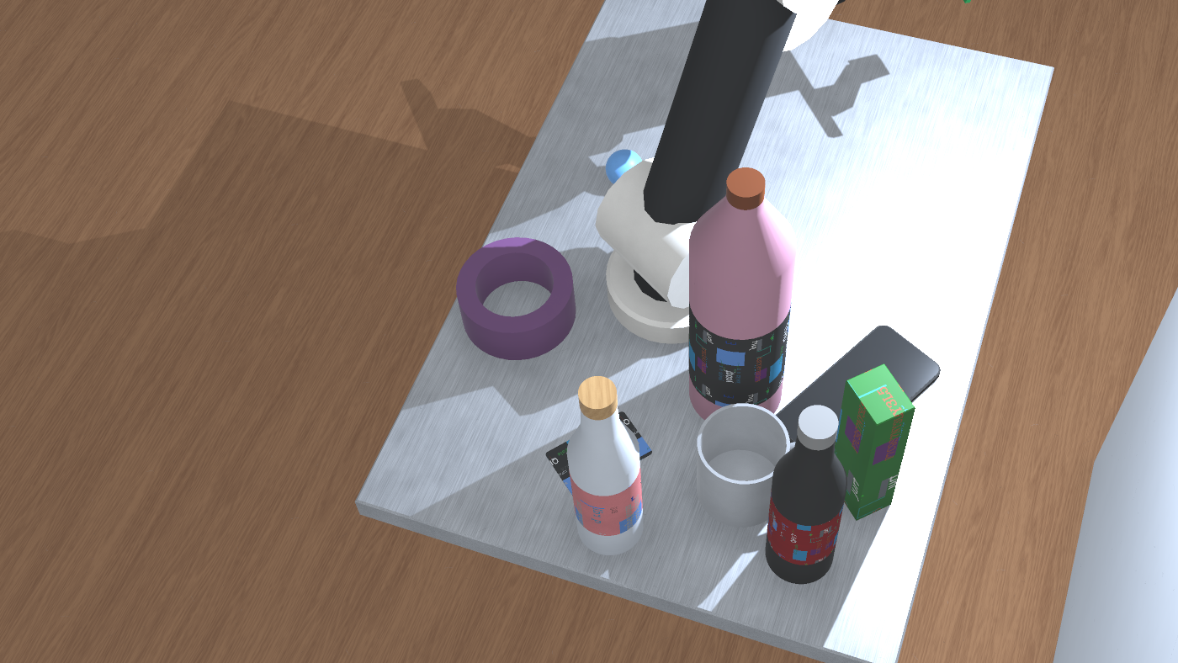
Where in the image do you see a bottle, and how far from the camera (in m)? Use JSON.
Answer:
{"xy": [605, 472], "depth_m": 1.195}

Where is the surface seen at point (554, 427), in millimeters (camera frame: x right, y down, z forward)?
(-32, 91, 1393)

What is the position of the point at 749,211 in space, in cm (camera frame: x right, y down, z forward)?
(12.5, -9.4, 115.2)

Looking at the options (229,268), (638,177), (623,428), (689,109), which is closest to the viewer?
(623,428)

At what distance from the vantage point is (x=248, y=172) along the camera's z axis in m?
2.631

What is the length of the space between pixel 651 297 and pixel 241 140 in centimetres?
146.0

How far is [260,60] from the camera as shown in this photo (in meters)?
2.783

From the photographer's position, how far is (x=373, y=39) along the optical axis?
2796 millimetres

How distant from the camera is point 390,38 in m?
2.796

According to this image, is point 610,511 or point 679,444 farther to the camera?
point 679,444

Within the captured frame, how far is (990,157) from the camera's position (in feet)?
5.065

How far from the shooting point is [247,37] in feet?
9.246

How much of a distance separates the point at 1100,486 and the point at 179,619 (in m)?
1.334

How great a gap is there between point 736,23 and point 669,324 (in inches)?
12.78

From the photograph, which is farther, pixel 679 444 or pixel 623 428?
pixel 679 444

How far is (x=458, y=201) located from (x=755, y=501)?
1.387 meters

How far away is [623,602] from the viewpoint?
213.9 cm

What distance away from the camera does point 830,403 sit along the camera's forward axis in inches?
54.39
